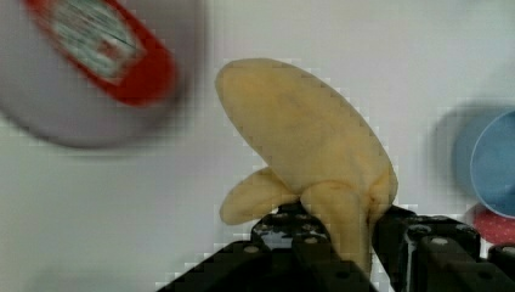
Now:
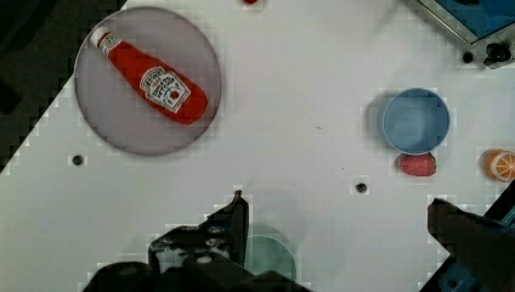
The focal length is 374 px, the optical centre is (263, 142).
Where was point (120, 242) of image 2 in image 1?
out of view
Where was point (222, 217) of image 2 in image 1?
on the gripper
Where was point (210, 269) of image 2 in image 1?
on the gripper
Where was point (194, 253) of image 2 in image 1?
on the gripper
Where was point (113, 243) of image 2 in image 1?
out of view
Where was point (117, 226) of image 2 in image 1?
out of view
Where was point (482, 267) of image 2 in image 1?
on the gripper
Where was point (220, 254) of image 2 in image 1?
on the gripper
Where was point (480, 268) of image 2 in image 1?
on the gripper
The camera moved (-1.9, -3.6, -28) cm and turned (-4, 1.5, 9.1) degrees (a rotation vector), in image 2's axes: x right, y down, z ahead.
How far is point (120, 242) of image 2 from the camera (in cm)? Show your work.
Match in image 1: out of view, so can't triangulate
Depth ≈ 62.0 cm
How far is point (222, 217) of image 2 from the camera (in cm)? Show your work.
Match in image 1: it moves with the camera, so can't triangulate
Depth ≈ 13.4 cm
